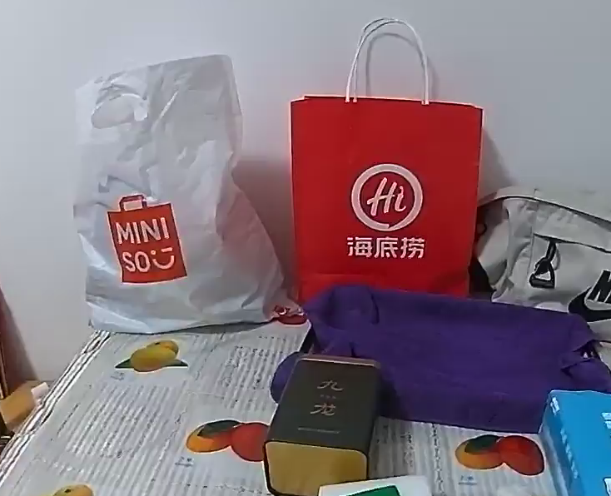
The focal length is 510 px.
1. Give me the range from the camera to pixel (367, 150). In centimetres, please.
~60.5 centimetres
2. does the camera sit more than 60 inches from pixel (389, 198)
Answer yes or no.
no
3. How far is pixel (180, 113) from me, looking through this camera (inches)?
~20.6 inches
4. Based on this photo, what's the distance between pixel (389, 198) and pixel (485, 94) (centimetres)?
~23.4 centimetres
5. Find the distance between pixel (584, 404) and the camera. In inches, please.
~15.0 inches
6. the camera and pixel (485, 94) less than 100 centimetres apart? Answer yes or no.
yes
